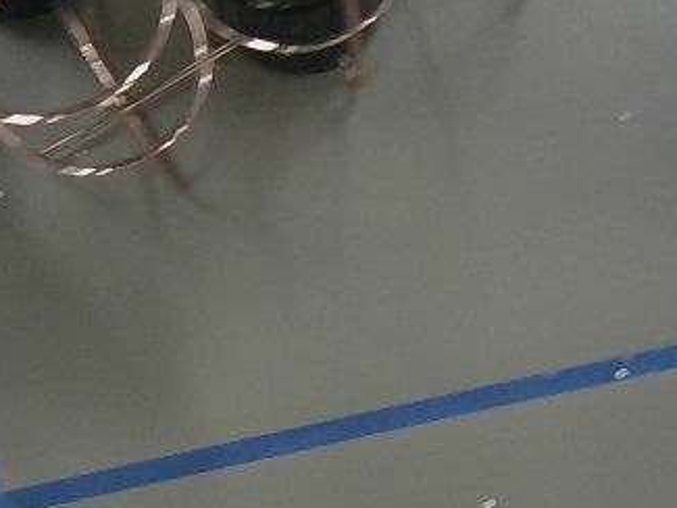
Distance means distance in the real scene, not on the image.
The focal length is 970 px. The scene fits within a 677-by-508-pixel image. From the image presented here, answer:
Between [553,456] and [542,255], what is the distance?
8.2cm

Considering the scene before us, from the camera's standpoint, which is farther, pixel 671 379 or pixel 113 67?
pixel 113 67

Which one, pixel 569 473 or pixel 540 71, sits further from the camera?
pixel 540 71

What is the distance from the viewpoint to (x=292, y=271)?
399mm

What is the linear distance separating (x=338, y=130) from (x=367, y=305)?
0.244 feet

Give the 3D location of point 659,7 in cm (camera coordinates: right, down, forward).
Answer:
(13.5, -10.4, 41.5)

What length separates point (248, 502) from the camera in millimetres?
383

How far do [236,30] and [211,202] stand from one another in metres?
0.074

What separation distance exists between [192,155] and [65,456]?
0.134 meters

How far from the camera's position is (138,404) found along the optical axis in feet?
1.283

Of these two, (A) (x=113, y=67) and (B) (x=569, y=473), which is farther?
(A) (x=113, y=67)

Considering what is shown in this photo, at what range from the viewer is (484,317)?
0.394 m

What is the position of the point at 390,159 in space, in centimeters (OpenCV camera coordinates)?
(2.2, -3.9, 40.6)

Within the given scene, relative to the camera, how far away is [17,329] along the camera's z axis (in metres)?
0.398

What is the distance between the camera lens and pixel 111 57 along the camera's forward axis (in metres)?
0.416

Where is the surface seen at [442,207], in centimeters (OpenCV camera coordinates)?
(4.3, -1.9, 40.2)

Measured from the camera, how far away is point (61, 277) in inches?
15.78

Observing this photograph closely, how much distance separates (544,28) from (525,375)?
0.147 m

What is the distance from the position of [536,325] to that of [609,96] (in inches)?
3.99

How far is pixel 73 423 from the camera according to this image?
390 millimetres

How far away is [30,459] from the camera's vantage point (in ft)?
1.274
